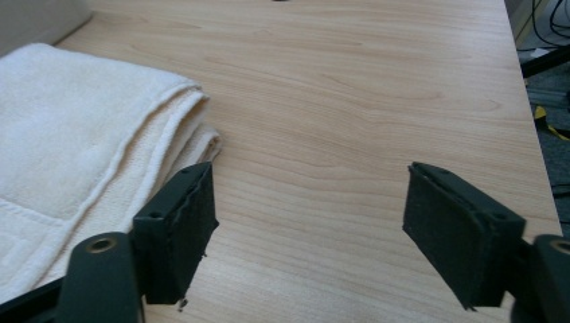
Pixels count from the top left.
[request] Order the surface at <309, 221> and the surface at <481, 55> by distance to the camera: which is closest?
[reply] the surface at <309, 221>
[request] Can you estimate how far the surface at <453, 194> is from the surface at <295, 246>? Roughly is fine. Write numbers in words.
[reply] four inches
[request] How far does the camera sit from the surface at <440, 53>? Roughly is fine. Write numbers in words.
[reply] ten inches
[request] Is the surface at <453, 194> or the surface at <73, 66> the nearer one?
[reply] the surface at <453, 194>
